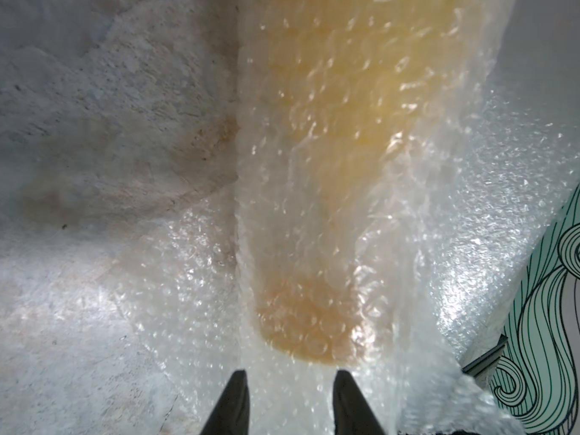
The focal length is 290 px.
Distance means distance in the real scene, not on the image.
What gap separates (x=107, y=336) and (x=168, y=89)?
10.8 centimetres

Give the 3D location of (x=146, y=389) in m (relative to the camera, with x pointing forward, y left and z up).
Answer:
(0.152, 0.077, -0.086)

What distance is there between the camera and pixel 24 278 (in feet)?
0.356

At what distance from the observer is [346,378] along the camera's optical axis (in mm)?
88

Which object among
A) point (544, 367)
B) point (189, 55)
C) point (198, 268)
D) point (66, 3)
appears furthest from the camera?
point (544, 367)

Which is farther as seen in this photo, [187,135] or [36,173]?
[187,135]

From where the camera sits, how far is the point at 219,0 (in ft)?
0.390

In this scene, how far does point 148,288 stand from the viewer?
0.137m

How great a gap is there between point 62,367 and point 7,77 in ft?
0.360

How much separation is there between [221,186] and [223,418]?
0.311 feet

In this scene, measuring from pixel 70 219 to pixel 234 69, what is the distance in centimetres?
9.0

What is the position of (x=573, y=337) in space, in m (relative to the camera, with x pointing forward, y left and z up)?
(0.580, -0.578, -0.229)

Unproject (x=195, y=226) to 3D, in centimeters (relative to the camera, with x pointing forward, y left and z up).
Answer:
(14.0, 4.6, -0.4)

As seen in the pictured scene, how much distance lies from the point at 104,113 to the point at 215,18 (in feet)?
0.191

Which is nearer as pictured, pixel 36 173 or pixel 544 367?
pixel 36 173

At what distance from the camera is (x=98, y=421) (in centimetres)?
14.2

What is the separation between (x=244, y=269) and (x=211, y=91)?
0.284ft

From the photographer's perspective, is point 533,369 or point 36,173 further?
point 533,369

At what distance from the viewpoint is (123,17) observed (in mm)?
104

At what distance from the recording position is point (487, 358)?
1.949ft

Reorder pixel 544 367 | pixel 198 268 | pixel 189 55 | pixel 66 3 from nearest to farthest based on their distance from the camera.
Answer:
pixel 66 3 < pixel 189 55 < pixel 198 268 < pixel 544 367

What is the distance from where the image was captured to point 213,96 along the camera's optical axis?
0.128m

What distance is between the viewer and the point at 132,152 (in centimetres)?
11.7
